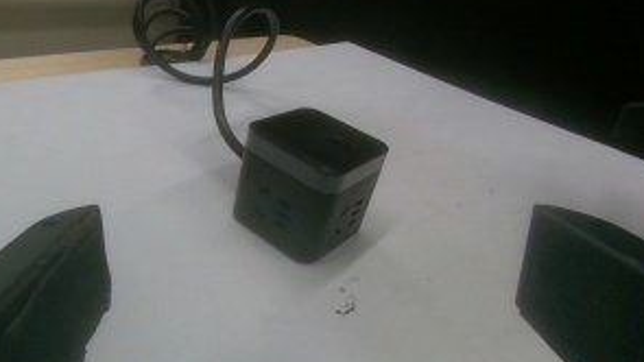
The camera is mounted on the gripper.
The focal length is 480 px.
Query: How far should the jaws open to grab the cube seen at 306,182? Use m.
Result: roughly 0.073 m
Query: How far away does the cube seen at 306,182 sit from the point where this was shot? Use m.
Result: roughly 0.225 m
